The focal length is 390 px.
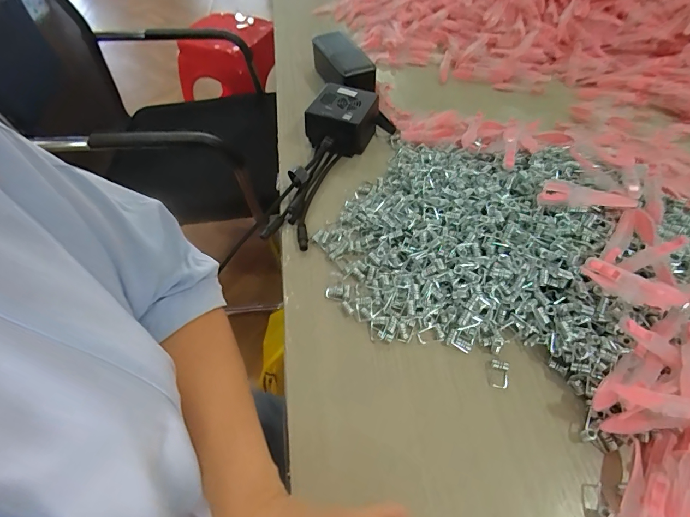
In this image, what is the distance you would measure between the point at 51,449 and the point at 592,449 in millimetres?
336

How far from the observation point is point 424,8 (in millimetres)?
717

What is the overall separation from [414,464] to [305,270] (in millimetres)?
198

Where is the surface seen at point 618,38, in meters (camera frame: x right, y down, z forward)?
(0.429, -0.344, 0.605)

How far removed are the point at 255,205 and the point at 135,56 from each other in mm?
1832

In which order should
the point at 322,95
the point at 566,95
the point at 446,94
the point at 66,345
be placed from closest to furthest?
the point at 66,345 → the point at 322,95 → the point at 566,95 → the point at 446,94

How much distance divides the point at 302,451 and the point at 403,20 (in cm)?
73.4

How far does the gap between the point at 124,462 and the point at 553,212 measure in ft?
1.233

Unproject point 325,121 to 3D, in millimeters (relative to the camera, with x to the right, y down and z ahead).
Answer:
(-24, -166, 479)

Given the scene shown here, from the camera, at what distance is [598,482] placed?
0.887 feet

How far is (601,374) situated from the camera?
0.971 feet

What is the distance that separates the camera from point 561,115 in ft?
1.727

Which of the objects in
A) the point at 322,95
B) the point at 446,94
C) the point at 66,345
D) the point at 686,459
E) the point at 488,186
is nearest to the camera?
the point at 66,345

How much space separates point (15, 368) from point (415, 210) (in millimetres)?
331

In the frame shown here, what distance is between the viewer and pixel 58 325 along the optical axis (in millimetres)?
180

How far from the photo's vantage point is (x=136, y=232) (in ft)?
0.891

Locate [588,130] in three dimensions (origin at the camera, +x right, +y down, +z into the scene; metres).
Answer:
(0.318, -0.166, 0.503)

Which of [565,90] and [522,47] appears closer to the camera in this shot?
[565,90]

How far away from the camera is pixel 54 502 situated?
0.171m

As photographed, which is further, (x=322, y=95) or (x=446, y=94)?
(x=446, y=94)

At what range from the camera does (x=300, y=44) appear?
0.704m

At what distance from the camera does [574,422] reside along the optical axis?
0.969 ft

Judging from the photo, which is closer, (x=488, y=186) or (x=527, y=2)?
(x=488, y=186)
